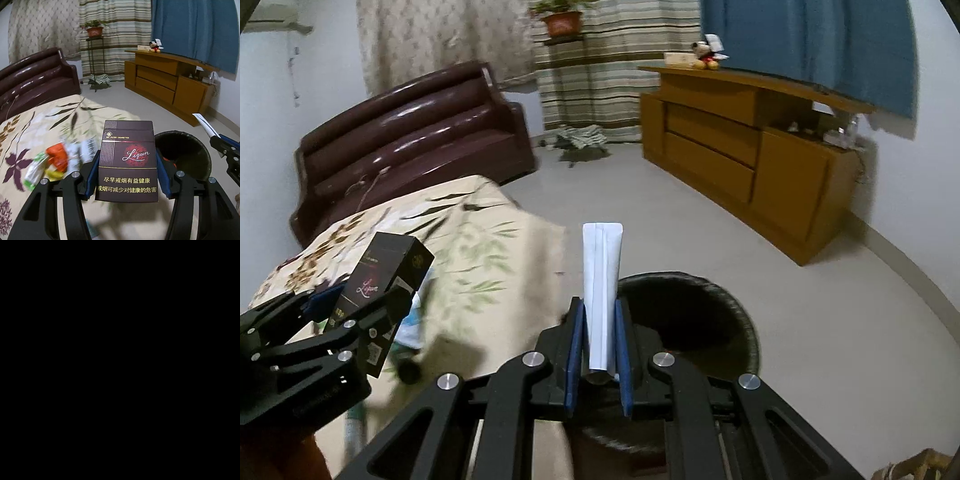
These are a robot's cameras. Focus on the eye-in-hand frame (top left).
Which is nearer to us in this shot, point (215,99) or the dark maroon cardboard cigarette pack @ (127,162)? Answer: the dark maroon cardboard cigarette pack @ (127,162)
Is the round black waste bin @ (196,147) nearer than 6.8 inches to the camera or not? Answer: no
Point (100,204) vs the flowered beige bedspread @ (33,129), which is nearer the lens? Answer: point (100,204)
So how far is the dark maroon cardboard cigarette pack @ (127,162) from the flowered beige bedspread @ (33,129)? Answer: 13.3 inches
